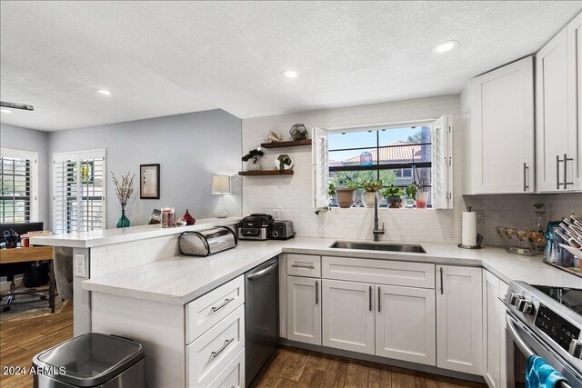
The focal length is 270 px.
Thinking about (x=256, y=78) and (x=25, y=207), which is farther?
(x=25, y=207)

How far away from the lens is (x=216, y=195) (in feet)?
11.8

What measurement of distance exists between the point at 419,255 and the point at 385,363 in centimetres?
93

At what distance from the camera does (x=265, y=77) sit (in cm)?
221

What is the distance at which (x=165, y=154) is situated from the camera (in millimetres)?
3965

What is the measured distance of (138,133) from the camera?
13.6 feet

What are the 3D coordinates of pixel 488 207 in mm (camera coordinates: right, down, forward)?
(1814, 125, 2459)

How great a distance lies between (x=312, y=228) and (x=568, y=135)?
213cm

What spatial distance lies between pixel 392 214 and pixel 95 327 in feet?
8.29

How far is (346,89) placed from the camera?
2453 millimetres

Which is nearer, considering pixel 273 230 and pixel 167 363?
pixel 167 363

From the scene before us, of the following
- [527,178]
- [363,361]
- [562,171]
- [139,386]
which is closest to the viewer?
[139,386]

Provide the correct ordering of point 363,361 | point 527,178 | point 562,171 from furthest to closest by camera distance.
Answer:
point 363,361, point 527,178, point 562,171

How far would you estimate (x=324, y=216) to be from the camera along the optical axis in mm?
2973

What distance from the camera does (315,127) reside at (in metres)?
2.88

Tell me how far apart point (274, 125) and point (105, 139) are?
3077 millimetres

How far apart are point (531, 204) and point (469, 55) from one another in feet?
4.66

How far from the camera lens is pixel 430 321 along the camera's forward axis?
6.58ft

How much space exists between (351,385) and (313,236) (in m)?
1.42

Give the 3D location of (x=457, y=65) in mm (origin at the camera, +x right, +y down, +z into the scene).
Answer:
(1250, -960, 2008)

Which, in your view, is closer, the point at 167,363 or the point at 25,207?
the point at 167,363

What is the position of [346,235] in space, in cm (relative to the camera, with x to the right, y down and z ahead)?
(59, 45, 288)

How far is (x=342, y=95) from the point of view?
8.54 ft
